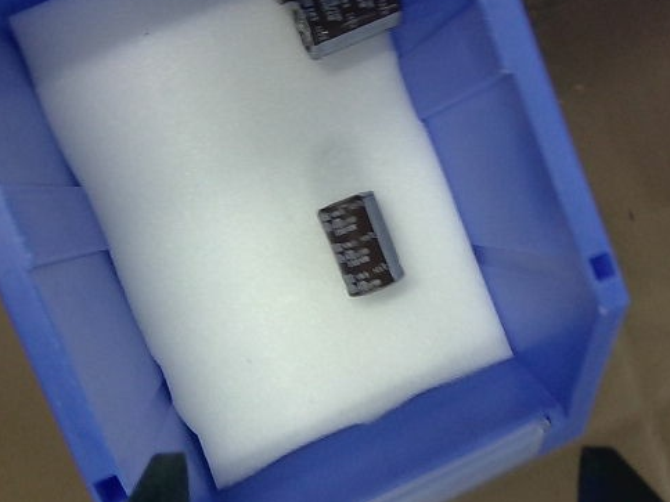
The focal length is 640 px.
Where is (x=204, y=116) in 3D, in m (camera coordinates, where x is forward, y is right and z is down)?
(0.324, -0.067, -0.068)

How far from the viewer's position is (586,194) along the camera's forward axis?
23.2 centimetres

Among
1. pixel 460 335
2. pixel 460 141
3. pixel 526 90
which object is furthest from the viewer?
pixel 460 335

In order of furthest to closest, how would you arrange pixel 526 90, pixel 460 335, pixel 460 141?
pixel 460 335 > pixel 460 141 > pixel 526 90

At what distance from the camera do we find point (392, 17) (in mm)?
303

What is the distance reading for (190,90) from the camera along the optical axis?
32.2 centimetres

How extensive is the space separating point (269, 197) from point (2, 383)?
0.175m

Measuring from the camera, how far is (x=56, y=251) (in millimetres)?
238

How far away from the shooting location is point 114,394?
24.3 cm

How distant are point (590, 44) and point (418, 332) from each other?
0.197 m

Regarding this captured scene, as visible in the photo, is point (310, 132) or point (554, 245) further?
point (310, 132)

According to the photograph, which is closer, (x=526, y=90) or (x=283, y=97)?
(x=526, y=90)

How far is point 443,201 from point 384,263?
6.1 cm

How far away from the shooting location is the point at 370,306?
0.344m

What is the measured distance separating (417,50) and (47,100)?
0.597 feet

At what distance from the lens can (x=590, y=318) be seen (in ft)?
0.815

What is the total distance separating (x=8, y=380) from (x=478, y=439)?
246 mm

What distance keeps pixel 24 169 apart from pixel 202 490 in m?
0.172

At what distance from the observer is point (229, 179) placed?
1.078ft

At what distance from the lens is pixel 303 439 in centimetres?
34.5

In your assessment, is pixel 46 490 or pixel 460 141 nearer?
pixel 460 141

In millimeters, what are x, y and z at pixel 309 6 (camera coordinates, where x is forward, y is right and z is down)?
(300, -12, -116)

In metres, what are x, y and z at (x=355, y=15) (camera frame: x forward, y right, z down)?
(0.300, 0.009, -0.112)
